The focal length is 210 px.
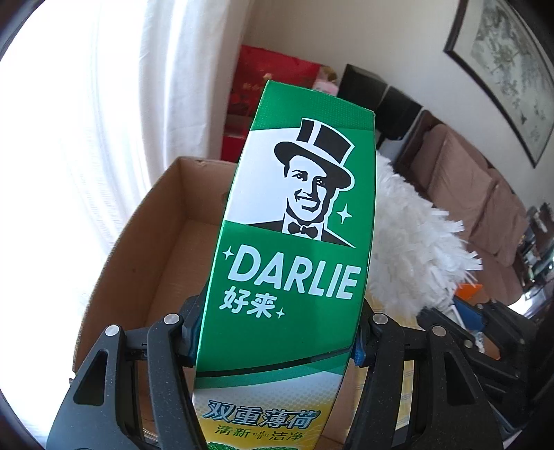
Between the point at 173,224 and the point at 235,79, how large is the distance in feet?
1.375

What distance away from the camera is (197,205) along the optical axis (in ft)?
1.182

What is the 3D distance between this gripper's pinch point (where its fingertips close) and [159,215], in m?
0.220

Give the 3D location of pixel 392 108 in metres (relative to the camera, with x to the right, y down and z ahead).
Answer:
(0.501, -0.488, 0.717)

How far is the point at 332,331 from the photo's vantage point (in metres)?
0.069

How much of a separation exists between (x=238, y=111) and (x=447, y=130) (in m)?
1.000

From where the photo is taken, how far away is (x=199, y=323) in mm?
75

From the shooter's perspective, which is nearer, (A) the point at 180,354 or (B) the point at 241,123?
(A) the point at 180,354

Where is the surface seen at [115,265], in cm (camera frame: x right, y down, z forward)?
(-17.0, 4.5, 17.8)

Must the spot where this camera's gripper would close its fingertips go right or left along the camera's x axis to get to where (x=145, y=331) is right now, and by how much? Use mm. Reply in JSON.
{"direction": "left", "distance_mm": 55}

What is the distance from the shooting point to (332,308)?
70 millimetres

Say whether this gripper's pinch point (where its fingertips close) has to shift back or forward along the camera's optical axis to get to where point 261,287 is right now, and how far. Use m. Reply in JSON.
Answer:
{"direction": "back", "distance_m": 0.060}

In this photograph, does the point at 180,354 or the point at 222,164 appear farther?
the point at 222,164

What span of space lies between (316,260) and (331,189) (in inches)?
1.07

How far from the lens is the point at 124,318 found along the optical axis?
190 millimetres

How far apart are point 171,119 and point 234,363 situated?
0.291 metres

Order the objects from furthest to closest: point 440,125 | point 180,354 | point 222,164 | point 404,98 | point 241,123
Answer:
point 440,125 > point 404,98 > point 241,123 > point 222,164 > point 180,354

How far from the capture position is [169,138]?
267 mm

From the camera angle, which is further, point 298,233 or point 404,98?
point 404,98

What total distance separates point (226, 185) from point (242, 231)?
26.8cm

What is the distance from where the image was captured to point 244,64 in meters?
0.447

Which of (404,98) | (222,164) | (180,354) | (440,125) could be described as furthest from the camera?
(440,125)

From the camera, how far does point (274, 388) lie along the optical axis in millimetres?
63

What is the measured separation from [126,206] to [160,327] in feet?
0.819

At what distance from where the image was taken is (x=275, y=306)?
6.9cm

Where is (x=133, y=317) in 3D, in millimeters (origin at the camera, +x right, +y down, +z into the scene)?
(-183, 122, 212)

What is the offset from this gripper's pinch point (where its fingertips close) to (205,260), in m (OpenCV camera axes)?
(-0.116, 0.028, 0.214)
